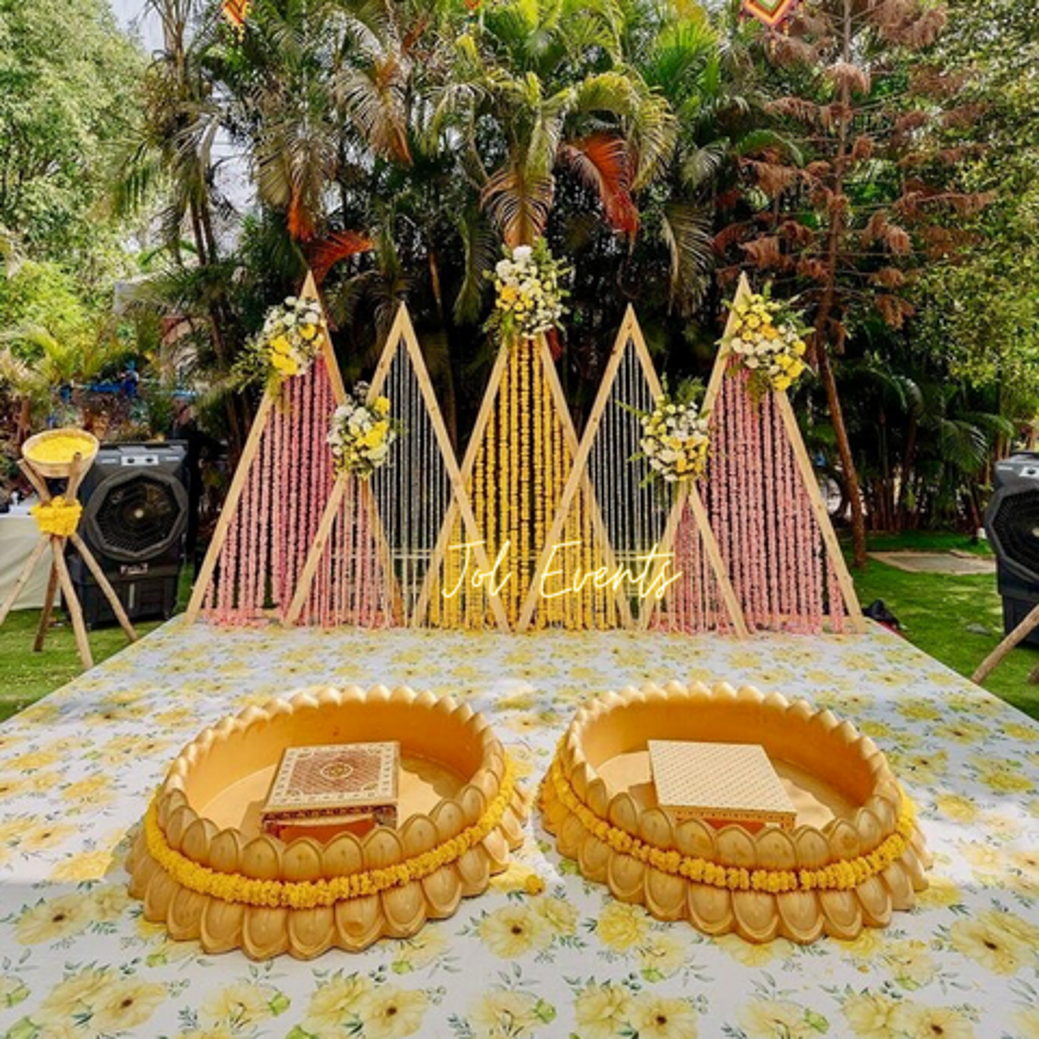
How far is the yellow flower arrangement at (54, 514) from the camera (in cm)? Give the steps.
Edges: (31, 513), (81, 513)
True span ≈ 27.8 cm
Span in the image = 81 - 31 = 50 px
Focal length ≈ 680 px
Depth = focal length · true span / span in the image = 680 · 27.8 / 50 = 378.1 cm
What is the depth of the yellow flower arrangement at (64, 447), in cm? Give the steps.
Edges: (22, 447), (98, 447)
True span ≈ 43.4 cm
Span in the image = 98 - 22 = 76 px
Depth = focal length · true span / span in the image = 680 · 43.4 / 76 = 388.3 cm
